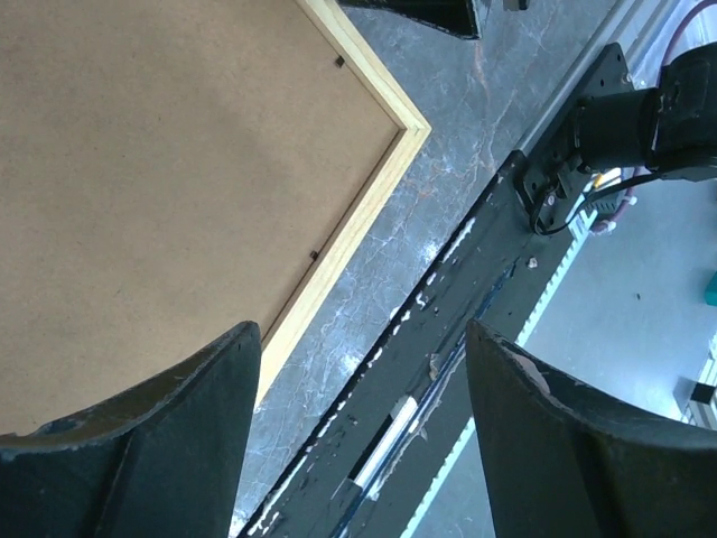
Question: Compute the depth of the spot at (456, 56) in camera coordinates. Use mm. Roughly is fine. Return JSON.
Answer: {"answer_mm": 343}

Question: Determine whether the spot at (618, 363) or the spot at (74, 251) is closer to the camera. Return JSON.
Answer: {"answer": "spot at (74, 251)"}

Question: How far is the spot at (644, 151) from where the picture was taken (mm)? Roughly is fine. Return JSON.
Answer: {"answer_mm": 377}

